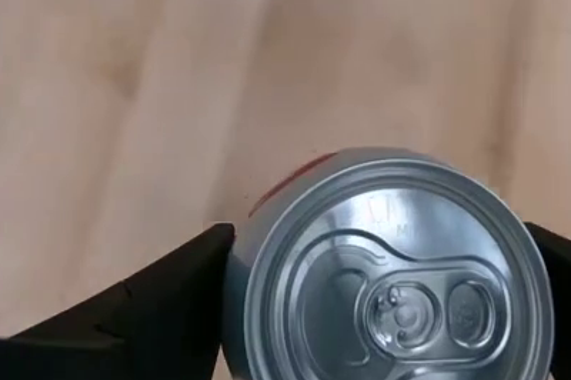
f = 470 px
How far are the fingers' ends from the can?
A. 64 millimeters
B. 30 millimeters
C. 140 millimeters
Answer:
B.
